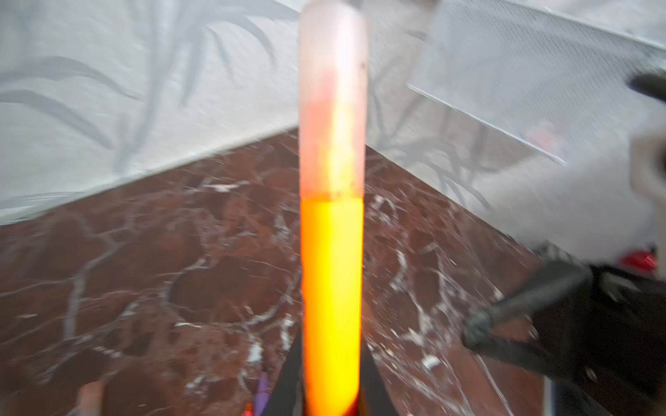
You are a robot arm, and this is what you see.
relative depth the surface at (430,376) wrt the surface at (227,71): -181 millimeters.
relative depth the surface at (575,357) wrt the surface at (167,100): -298 millimeters.
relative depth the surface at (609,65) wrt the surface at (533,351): 259 millimeters.
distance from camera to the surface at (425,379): 316 millimeters.
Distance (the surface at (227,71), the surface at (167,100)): 134 millimeters.
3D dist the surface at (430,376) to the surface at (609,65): 566 millimeters.
